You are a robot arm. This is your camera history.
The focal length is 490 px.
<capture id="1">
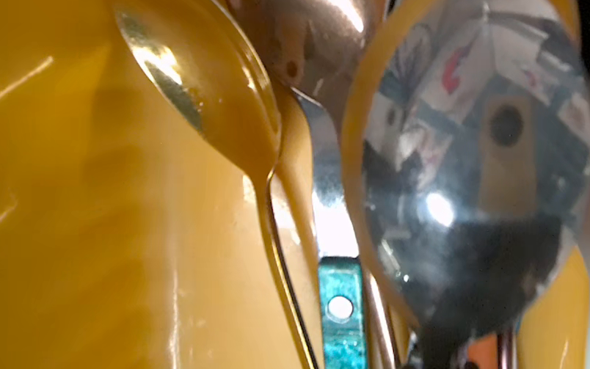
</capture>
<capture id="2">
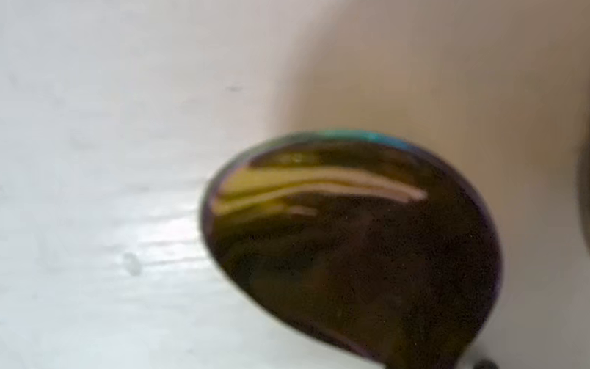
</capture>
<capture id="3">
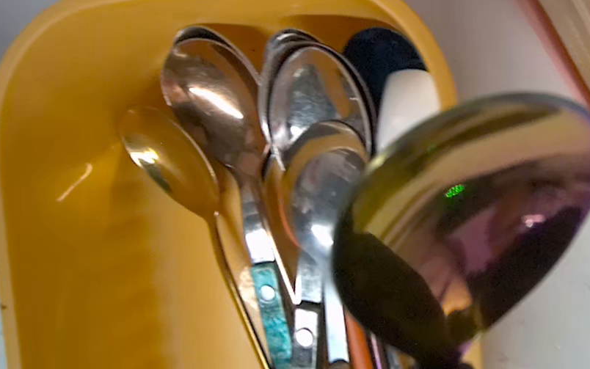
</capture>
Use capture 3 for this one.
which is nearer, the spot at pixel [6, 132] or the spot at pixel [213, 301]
spot at pixel [6, 132]

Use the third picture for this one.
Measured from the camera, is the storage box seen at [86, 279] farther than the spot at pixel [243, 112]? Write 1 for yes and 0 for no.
1

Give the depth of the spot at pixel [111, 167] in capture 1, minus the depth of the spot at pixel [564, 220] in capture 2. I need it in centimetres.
7.5

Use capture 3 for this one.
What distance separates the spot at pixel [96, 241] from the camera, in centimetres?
24.3

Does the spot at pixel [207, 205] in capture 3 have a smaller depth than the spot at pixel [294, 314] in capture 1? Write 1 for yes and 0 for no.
0

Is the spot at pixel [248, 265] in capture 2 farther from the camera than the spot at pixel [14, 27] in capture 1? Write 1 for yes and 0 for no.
0

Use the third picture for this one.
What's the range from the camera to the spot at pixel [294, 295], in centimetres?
21.8

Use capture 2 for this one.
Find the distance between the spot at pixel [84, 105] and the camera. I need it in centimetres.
8.1

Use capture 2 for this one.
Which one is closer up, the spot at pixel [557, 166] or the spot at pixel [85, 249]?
spot at pixel [557, 166]

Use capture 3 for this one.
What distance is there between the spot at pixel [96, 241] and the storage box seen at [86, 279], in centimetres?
1.4

